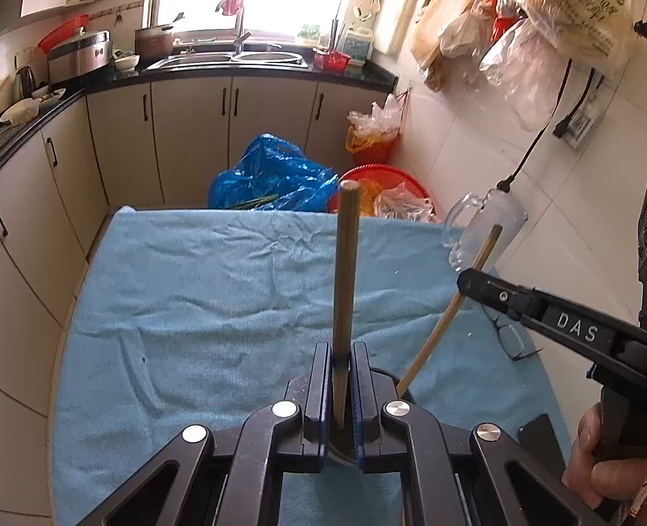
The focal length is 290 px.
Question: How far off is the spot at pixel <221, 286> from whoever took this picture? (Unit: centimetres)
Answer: 36.6 centimeters

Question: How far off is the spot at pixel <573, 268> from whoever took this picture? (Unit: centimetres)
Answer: 42.2 centimeters

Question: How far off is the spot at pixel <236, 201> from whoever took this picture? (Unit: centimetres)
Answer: 71.5 centimeters

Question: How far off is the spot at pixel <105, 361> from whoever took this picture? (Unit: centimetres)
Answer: 25.8 centimeters

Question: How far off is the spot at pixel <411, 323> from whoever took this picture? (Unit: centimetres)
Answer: 38.4 centimeters

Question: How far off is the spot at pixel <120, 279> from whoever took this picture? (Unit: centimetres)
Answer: 33.5 centimeters

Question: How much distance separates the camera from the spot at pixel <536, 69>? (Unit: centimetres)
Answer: 38.9 centimeters

